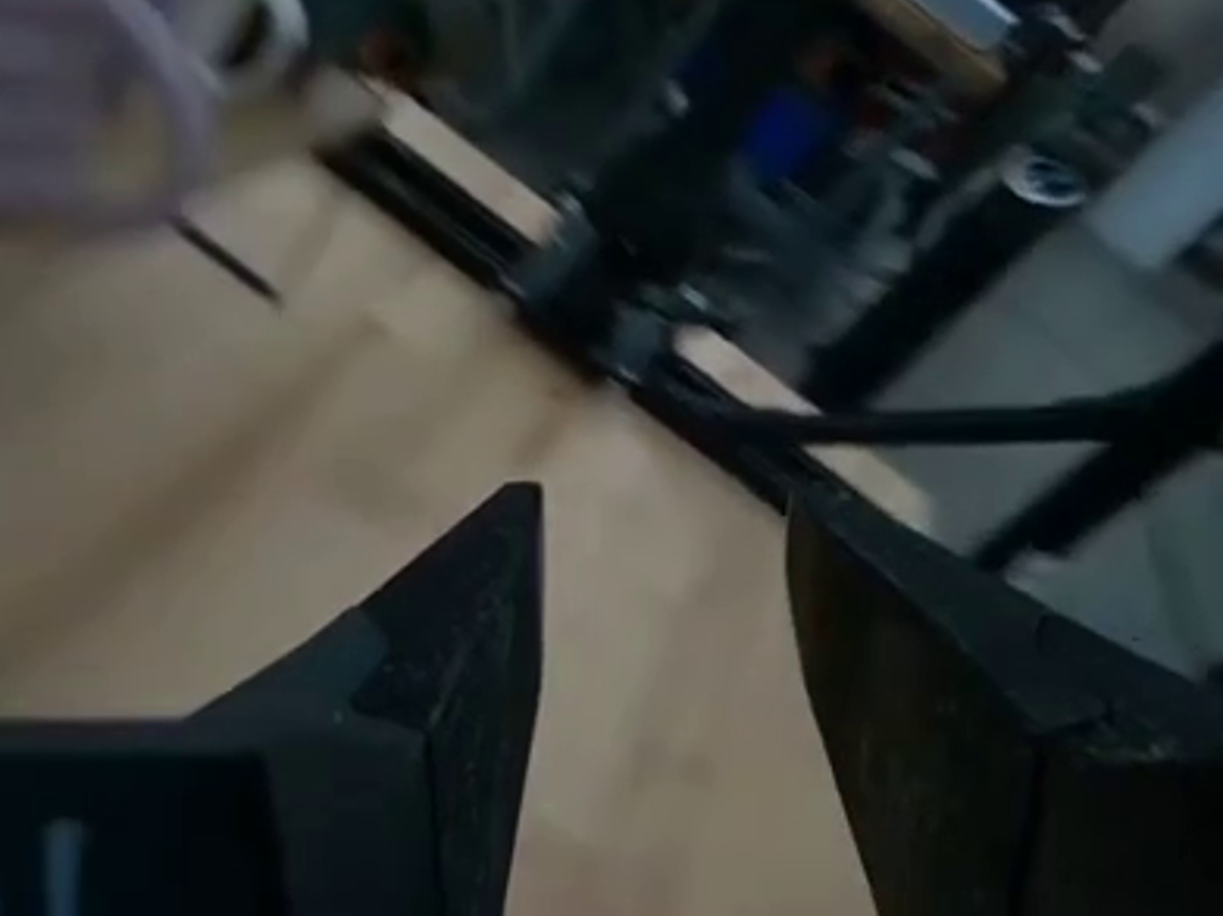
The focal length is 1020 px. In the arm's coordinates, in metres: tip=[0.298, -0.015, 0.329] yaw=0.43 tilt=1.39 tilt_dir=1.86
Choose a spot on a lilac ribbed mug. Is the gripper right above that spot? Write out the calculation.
Lilac ribbed mug: pixel (29, 20)
Going straight down, the gripper lands: below the image
Offset right in the image ≈ -0.142 m
Offset up in the image ≈ 0.225 m
Image right, in the arm's axes = (cos(yaw), sin(yaw)) = (cos(0.43), sin(0.43)) = (0.909, 0.417)
Image up, in the arm's axes = (-sin(yaw), cos(yaw)) = (-0.417, 0.909)
Move = offset right × image right + offset up × image up = -0.142 × (0.909, 0.417) + 0.225 × (-0.417, 0.909) = (-0.223, 0.145) m
New position = tip + move = (0.298, -0.015) + (-0.223, 0.145) = (0.075, 0.130) m
Length of the move = √((-0.223)² + 0.145²) = 0.266 m
Lined up (within 0.02 m)? 0.266 ≥ 0.02, so no
